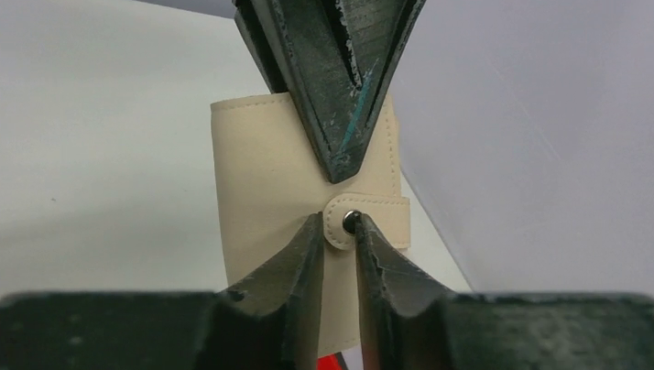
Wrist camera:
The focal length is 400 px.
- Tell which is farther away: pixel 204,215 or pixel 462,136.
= pixel 462,136
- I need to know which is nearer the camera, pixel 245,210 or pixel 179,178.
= pixel 245,210
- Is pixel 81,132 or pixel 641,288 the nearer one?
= pixel 81,132
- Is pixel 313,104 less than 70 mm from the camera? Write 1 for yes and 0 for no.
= 0
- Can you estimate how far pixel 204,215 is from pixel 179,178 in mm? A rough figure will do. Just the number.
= 53
